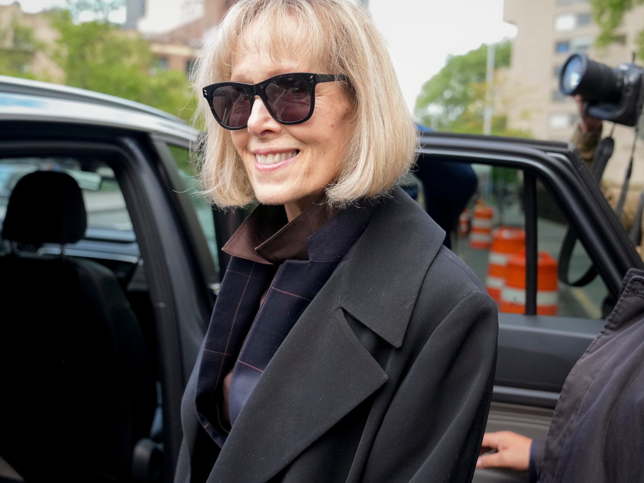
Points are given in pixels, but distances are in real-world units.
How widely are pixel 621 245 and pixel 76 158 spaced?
1.84m

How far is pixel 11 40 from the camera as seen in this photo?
59.4 feet

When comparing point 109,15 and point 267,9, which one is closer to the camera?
point 267,9

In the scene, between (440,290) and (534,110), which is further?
(534,110)

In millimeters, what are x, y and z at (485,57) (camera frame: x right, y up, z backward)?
(13742, 15547, -55974)

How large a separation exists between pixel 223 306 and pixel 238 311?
0.13ft

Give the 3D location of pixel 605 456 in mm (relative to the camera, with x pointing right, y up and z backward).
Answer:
(567, -430, -1334)

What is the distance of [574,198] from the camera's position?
7.03ft

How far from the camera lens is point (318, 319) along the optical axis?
52.7 inches

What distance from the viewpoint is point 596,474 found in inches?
52.6

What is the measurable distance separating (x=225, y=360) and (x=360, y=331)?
432 mm

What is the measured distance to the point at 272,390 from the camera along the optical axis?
131 centimetres

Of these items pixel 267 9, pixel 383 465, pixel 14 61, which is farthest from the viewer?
pixel 14 61

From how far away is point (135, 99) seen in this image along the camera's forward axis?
72.0 feet

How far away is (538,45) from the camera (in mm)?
34853

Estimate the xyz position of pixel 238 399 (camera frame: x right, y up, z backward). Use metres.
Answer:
(-0.18, -0.35, -1.45)

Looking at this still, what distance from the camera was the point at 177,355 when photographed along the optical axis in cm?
224

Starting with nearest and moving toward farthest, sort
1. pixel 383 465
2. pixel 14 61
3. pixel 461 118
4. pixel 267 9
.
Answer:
1. pixel 383 465
2. pixel 267 9
3. pixel 14 61
4. pixel 461 118

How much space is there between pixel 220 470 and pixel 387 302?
0.48 meters

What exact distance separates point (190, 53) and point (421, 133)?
51070 mm

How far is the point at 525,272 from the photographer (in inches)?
95.2

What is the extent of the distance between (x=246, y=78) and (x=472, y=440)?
2.89 ft

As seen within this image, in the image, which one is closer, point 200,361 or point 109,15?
point 200,361
